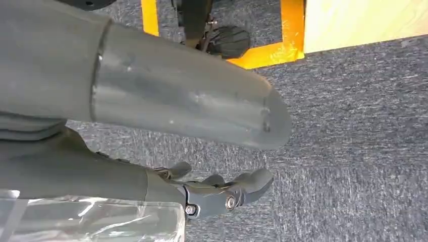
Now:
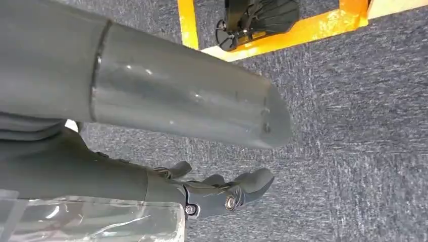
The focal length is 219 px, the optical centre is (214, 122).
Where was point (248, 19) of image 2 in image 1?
[204, 43]
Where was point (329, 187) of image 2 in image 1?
[274, 196]
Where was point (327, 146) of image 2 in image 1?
[272, 160]
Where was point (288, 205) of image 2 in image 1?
[239, 214]
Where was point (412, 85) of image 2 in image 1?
[336, 110]
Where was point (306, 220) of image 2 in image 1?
[254, 227]
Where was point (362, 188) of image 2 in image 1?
[300, 197]
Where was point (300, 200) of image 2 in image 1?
[249, 209]
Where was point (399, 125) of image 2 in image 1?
[327, 143]
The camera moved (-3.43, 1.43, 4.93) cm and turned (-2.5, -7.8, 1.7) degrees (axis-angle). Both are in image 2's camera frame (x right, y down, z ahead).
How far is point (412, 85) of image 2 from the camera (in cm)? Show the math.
Same point in image 1: (336, 110)
Lens distortion: small
Corrected for the turn = (336, 110) rotated by (2.5, 7.8, -1.7) degrees = (379, 94)
Disparity in x = 379 - 412 = -33 px
Pixels from centre = 379 - 214 = 165 px
Depth = (focal length * move right - pixels from centre * move ahead) / disparity = (219 * (-3.43) - 165 * 4.93) / (-33) = (-751.17 - 813.45) / (-33) = -1564.62 / (-33) = 47.4 cm
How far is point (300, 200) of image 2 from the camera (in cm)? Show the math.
Same point in image 1: (249, 209)
Lens distortion: small
Corrected for the turn = (249, 209) rotated by (2.5, 7.8, -1.7) degrees = (282, 199)
Disparity in x = 282 - 300 = -18 px
Pixels from centre = 282 - 214 = 68 px
Depth = (focal length * move right - pixels from centre * move ahead) / disparity = (219 * (-3.43) - 68 * 4.93) / (-18) = (-751.17 - 335.24) / (-18) = -1086.41 / (-18) = 60.4 cm
